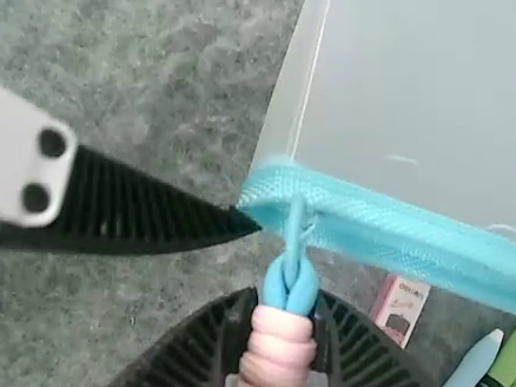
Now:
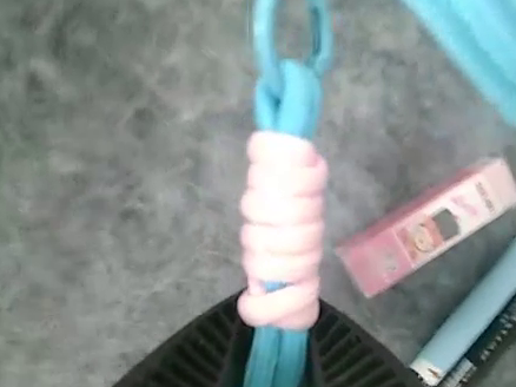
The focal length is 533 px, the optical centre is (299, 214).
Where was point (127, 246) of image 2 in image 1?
hidden
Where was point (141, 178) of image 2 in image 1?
[186, 303]
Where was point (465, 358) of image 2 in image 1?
out of view
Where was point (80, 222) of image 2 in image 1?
[137, 336]
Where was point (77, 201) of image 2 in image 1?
[136, 320]
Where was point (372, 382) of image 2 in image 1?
on the gripper
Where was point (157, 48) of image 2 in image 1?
hidden
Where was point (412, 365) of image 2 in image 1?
out of view
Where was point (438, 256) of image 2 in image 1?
hidden
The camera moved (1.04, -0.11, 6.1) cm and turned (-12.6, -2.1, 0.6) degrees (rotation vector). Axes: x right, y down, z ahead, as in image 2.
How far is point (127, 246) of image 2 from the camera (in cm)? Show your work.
Same point in image 1: hidden, so can't triangulate
Depth ≈ 17.3 cm
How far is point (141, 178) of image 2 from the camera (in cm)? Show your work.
Same point in image 1: (186, 303)
Lens distortion: small
Corrected for the turn = (186, 303) rotated by (12.6, 2.1, -0.6) degrees = (208, 186)
Disparity in x = 208 − 141 = 67 px
Pixels from centre = 208 − 299 = -91 px
Depth = (focal length × move right − pixels from centre × move ahead) ÷ disparity = (533 × 1.04 − (-91) × 6.1) ÷ 67 = (554.32 − (-555.1)) ÷ 67 = 1109.42 ÷ 67 = 16.6 cm
